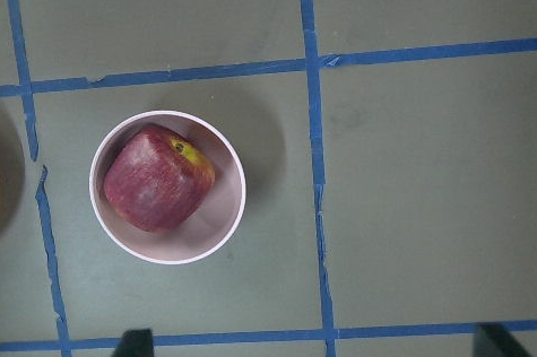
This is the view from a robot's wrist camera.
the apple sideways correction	left by 9 cm
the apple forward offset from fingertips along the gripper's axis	22 cm
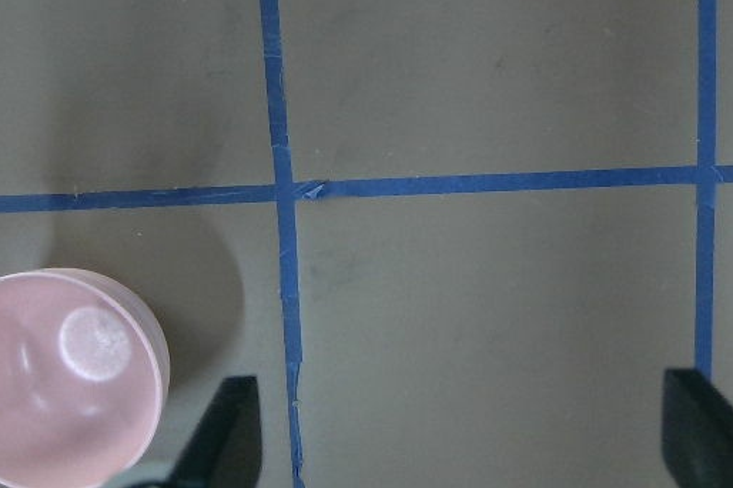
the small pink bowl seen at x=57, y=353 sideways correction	left by 22 cm
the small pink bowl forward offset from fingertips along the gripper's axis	22 cm
